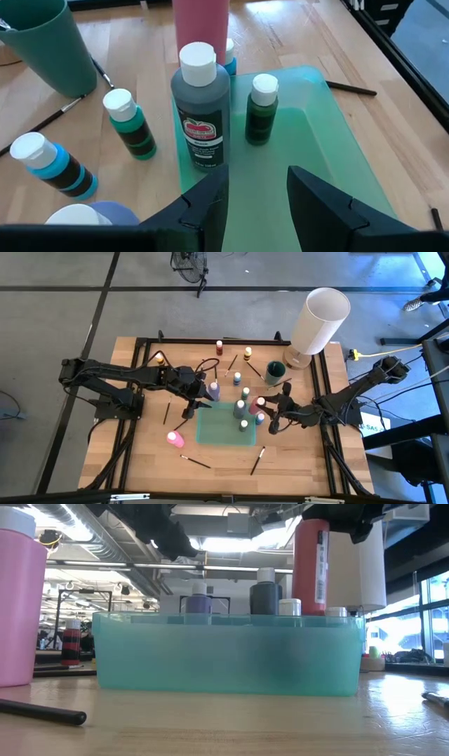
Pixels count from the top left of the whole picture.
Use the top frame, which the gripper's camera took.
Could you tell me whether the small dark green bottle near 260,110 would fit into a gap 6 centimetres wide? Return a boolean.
true

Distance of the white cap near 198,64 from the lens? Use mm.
180 millimetres

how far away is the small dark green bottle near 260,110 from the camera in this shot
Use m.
0.275 metres

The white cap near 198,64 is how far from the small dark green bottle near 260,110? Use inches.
4.4 inches

